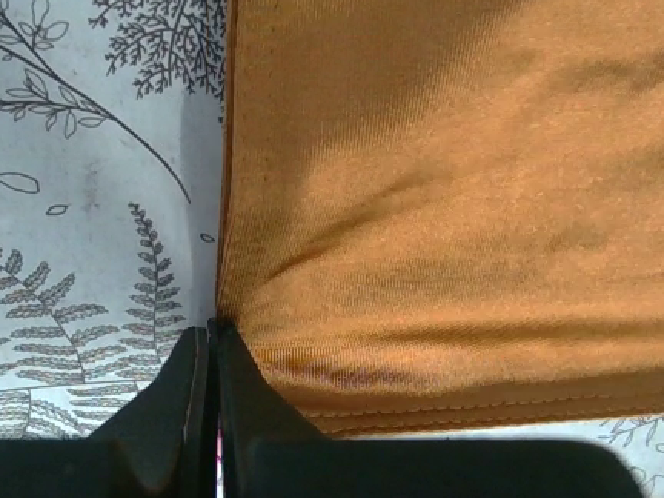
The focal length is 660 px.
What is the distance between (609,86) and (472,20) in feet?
0.11

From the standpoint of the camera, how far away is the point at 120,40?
111mm

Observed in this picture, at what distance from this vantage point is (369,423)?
0.565ft

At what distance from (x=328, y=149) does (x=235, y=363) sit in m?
0.04

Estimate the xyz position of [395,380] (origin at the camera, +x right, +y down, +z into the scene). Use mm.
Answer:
(15, 32, 167)

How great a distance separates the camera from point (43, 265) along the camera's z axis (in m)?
0.13

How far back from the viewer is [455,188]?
0.14 meters

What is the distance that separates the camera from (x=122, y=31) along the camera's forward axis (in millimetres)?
110

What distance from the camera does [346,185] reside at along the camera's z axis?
0.439 feet

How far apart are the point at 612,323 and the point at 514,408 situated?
33 millimetres

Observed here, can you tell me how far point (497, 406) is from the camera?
183 mm

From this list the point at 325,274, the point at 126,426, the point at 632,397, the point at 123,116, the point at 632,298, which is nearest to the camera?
the point at 126,426

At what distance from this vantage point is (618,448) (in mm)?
211

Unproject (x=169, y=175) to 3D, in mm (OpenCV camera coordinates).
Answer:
(-32, -14, 127)

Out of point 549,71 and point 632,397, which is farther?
point 632,397

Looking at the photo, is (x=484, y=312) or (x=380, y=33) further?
(x=484, y=312)

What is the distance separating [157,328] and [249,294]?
2.3 centimetres

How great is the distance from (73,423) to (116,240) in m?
0.05

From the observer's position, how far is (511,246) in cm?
15.3

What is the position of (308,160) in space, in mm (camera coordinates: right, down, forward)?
(-5, -17, 129)

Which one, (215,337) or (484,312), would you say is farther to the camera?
(484,312)

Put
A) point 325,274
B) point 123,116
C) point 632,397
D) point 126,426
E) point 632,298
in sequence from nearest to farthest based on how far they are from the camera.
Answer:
point 126,426
point 123,116
point 325,274
point 632,298
point 632,397
